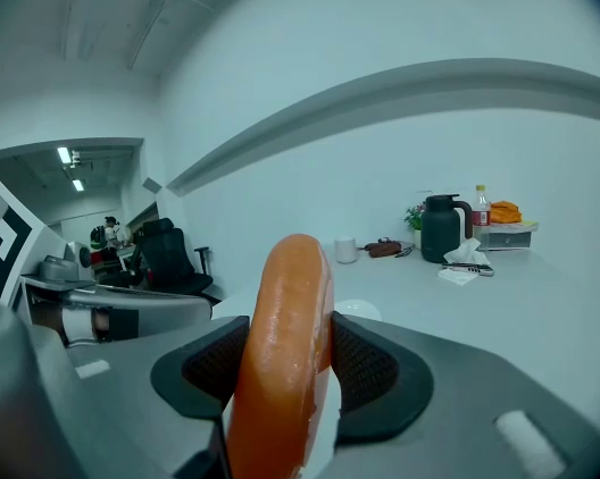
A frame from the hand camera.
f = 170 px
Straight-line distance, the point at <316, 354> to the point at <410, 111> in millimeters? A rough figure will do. 909 mm
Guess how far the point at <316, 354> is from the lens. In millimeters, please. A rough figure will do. 79 mm
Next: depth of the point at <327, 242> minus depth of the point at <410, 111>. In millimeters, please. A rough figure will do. 353 mm
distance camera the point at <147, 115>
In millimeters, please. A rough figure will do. 1187 mm
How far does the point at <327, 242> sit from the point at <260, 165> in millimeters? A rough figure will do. 636 mm
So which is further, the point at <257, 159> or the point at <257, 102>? The point at <257, 159>
